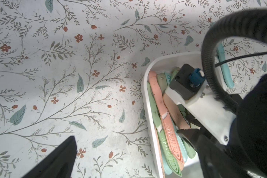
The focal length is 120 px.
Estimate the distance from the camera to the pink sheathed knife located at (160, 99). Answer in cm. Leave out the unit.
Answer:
25.1
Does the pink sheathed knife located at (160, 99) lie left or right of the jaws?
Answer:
right
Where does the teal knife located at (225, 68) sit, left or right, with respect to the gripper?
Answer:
right
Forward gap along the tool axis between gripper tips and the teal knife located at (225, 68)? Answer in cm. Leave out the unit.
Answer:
22.5
